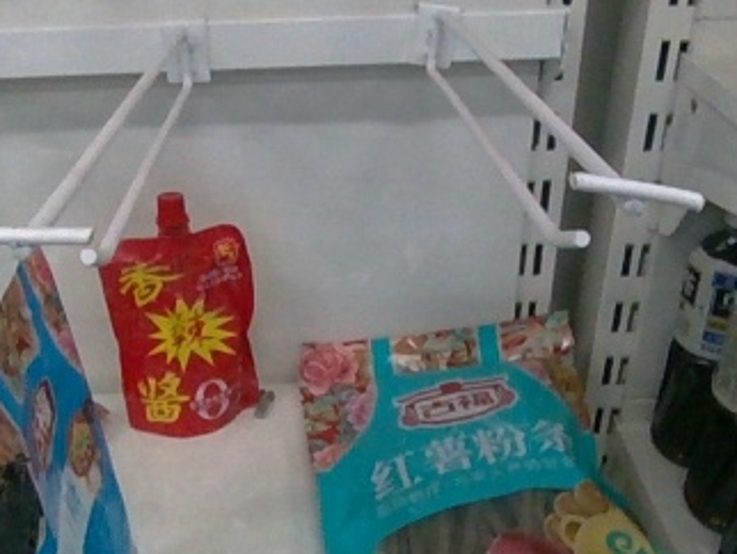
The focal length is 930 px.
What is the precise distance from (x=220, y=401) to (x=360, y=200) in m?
0.17

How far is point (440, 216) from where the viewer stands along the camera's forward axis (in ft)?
2.12

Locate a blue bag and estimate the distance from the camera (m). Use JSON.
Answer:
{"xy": [76, 525], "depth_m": 0.395}

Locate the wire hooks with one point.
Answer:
(94, 152)

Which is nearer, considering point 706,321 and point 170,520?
point 170,520

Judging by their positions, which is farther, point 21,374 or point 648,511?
point 648,511

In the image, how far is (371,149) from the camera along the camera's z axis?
61.3 centimetres

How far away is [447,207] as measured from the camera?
644mm

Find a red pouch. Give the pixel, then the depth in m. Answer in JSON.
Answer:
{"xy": [179, 339], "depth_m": 0.604}

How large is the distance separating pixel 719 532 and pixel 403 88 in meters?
0.37

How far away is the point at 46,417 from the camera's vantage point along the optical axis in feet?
1.27

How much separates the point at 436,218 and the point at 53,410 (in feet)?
1.08

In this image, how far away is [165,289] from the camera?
1.931 feet

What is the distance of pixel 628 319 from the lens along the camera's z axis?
0.71m

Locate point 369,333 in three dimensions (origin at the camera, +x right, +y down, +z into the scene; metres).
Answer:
(0.000, 0.042, 0.681)

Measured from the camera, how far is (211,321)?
60.9cm

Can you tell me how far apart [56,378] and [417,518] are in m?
0.22

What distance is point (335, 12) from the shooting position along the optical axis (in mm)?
560

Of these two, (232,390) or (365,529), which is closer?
(365,529)

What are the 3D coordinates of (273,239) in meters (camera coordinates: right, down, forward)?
(-0.067, -0.026, 0.635)
